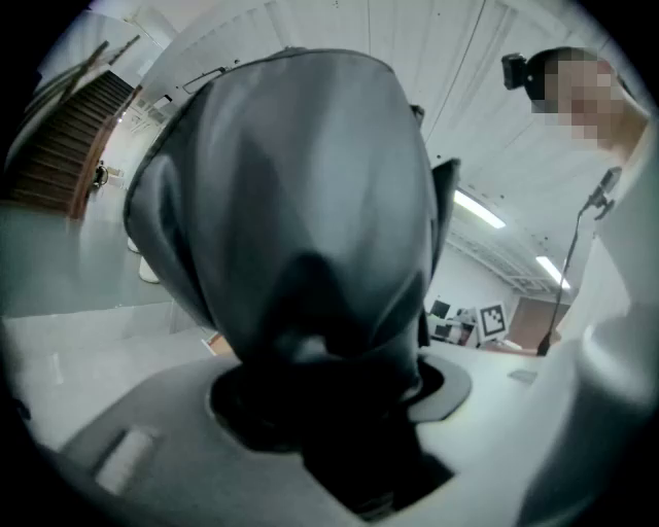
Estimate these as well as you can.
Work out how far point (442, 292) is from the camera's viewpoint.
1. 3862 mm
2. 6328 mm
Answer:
1
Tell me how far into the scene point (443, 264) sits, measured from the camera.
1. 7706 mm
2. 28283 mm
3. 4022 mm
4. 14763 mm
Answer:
3
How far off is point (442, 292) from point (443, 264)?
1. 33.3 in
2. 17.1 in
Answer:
1
